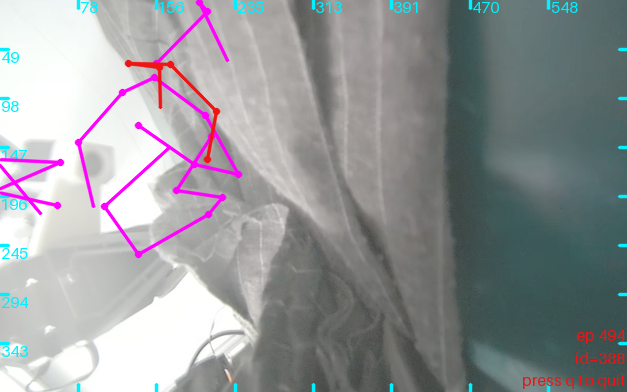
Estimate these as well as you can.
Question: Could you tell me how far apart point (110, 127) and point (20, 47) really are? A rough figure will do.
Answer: 15 centimeters.

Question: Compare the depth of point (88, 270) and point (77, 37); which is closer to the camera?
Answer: Point (88, 270).

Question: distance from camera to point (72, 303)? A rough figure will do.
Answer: 17 centimeters.

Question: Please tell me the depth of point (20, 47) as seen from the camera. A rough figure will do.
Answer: 44 centimeters.

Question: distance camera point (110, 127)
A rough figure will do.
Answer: 53 centimeters.

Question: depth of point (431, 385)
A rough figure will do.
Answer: 6 centimeters.

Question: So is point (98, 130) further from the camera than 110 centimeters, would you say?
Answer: Nope.

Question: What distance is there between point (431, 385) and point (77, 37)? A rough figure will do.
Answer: 67 centimeters.

